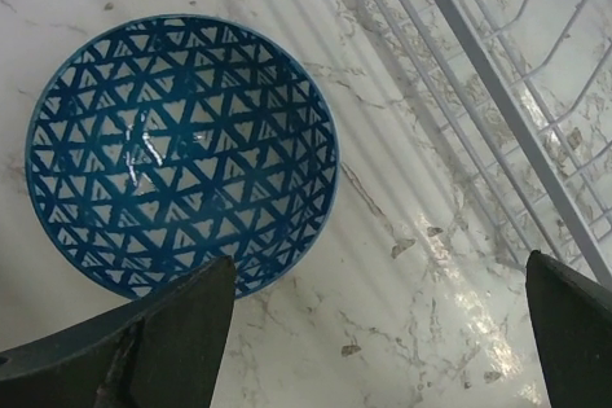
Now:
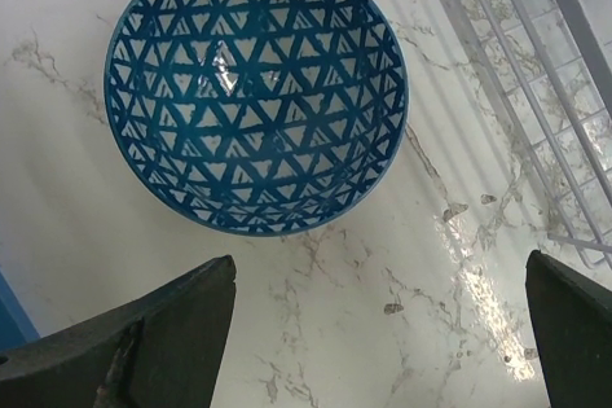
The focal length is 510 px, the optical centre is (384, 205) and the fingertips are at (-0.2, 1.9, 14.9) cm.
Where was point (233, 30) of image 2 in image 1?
[160, 95]
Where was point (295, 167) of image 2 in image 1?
[237, 224]
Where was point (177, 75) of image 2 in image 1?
[107, 147]
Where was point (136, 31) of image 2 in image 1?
[55, 114]
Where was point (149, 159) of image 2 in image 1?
[81, 242]
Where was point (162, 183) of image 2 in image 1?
[97, 264]
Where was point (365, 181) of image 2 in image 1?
[304, 239]
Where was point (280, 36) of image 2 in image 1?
[209, 96]
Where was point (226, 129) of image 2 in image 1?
[163, 193]
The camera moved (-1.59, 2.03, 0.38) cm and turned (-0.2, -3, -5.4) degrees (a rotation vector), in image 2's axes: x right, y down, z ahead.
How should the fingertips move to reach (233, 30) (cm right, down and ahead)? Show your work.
Same point in image 1: (160, 95)
Lens distortion: small
Corrected for the turn = (160, 95) rotated by (0.2, 3, 5.4) degrees = (202, 76)
Shift in y = 76 - 30 = 46 px
Pixels from centre = 76 - 205 = -129 px
Depth = (focal length × move down - pixels from centre × move ahead) / shift = (510 × 2.03 - (-129) × 0.38) / 46 = (1035.3 - (-49.02)) / 46 = 1084.32 / 46 = 23.6 cm
Right of the camera = (x - centre x) × depth / focal length = (233 - 384) × 23.6 / 510 = -7.0 cm
Down from the camera = (y - centre y) × depth / focal length = (30 - 205) × 23.6 / 510 = -8.1 cm
From the fingertips = (right, down, depth) - fingertips = (-7.0, -8.1, 23.6) - (-0.2, 1.9, 14.9) = (-6.8, -10.0, 8.7) cm
Is that point where the fingertips would close? no
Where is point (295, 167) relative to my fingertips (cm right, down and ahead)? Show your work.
Same point in image 1: (237, 224)
Lens distortion: small
Corrected for the turn = (237, 224) rotated by (0.2, 3, 5.4) degrees = (264, 209)
Shift in y = 209 - 167 = 42 px
Pixels from centre = 209 - 205 = 4 px
Depth = (focal length × move down - pixels from centre × move ahead) / shift = (510 × 2.03 - 4 × 0.38) / 42 = (1035.3 - 1.52) / 42 = 1033.78 / 42 = 24.6 cm
Right of the camera = (x - centre x) × depth / focal length = (295 - 384) × 24.6 / 510 = -4.3 cm
Down from the camera = (y - centre y) × depth / focal length = (167 - 205) × 24.6 / 510 = -1.8 cm
From the fingertips = (right, down, depth) - fingertips = (-4.3, -1.8, 24.6) - (-0.2, 1.9, 14.9) = (-4.1, -3.7, 9.7) cm
Is that point where the fingertips would close? no
